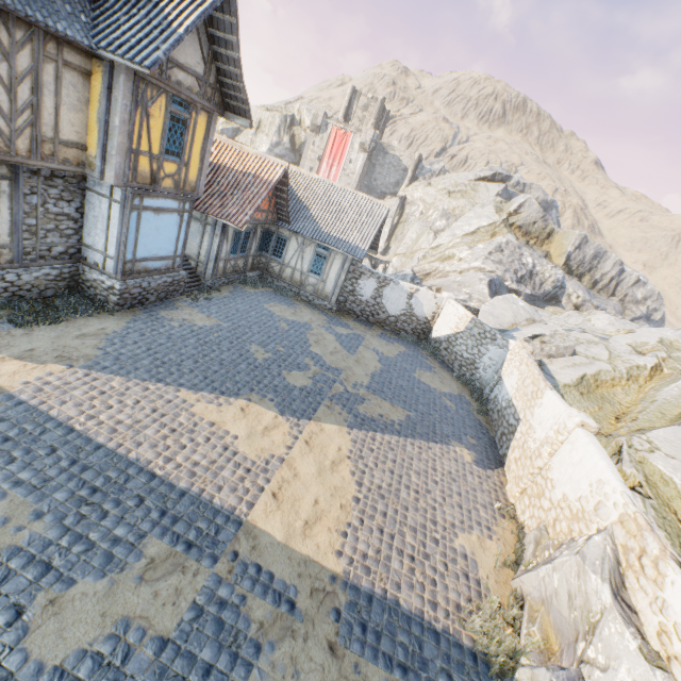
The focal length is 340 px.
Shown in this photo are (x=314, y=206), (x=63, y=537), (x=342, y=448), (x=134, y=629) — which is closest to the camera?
(x=134, y=629)

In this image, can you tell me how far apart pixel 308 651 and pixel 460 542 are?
4.44 m

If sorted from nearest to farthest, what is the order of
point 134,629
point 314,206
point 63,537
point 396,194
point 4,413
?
point 134,629, point 63,537, point 4,413, point 314,206, point 396,194

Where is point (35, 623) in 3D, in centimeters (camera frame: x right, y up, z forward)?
(-391, -363, 437)

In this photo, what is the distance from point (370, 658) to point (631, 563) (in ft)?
15.6

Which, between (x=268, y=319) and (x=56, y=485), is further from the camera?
(x=268, y=319)

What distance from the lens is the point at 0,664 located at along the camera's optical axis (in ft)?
13.0

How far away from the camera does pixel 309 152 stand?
49000 millimetres

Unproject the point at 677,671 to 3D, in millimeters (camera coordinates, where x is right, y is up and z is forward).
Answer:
(4582, -4510, 4633)

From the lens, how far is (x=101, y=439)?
7023mm

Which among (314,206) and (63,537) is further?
(314,206)

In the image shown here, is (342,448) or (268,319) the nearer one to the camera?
(342,448)

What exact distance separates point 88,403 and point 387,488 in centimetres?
739

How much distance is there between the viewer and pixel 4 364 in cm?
784

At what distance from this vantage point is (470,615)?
657cm

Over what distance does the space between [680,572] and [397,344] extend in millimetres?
14184

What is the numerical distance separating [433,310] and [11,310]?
18.0 meters

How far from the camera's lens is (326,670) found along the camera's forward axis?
16.4 ft

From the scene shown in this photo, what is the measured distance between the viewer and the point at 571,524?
761 cm

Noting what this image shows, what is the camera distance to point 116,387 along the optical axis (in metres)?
8.45

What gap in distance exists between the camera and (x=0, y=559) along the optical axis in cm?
480

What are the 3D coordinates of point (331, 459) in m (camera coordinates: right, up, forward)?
(-0.24, -3.13, 8.97)

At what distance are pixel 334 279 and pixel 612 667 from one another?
1694 cm
